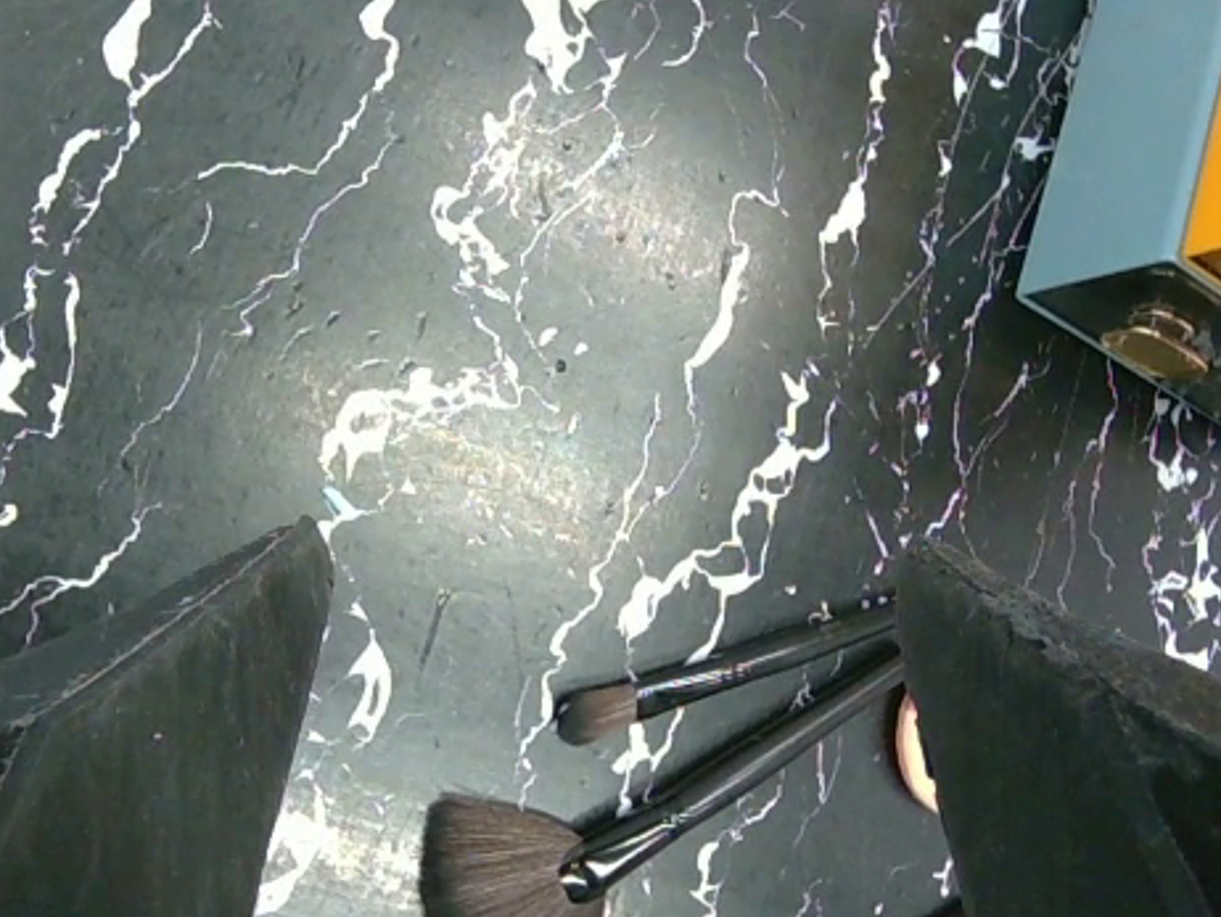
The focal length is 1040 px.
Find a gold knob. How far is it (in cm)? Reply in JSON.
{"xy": [1156, 342], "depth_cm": 37.9}
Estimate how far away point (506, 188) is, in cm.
32.8
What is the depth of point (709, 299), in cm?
35.5
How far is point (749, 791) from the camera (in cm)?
34.8
